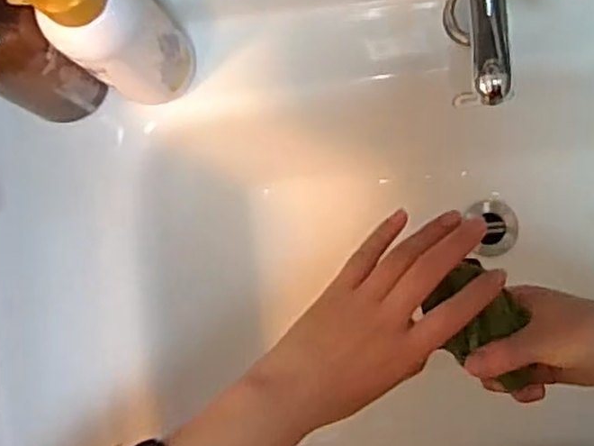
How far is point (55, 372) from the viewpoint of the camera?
653 mm

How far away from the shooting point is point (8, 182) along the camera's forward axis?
2.228ft

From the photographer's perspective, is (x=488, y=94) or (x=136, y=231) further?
(x=136, y=231)

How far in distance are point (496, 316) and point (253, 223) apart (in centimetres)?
36.1

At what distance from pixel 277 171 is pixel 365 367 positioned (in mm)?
349

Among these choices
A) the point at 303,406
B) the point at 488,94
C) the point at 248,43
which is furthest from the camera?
the point at 248,43

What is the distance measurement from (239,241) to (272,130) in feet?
0.40

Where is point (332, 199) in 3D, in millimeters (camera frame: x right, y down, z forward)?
(41, -24, 759)

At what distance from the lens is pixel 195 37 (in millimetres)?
646

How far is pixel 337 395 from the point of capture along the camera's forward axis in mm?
414

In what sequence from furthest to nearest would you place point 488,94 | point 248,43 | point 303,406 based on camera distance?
point 248,43 > point 488,94 > point 303,406

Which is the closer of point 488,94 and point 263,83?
point 488,94

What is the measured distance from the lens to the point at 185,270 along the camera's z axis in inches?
28.45

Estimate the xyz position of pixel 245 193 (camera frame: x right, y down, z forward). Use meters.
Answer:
(-0.046, -0.029, 0.728)

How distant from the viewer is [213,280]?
29.24 inches

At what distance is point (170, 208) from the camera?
2.270ft

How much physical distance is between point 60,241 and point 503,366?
0.42 meters

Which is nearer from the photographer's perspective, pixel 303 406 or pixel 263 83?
pixel 303 406

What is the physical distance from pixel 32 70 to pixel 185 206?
0.586 feet

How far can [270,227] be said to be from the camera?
753 millimetres

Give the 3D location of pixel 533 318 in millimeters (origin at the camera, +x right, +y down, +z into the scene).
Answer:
(152, 62, 434)

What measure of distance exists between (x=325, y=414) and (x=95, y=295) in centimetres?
31.5

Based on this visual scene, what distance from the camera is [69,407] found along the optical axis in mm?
649
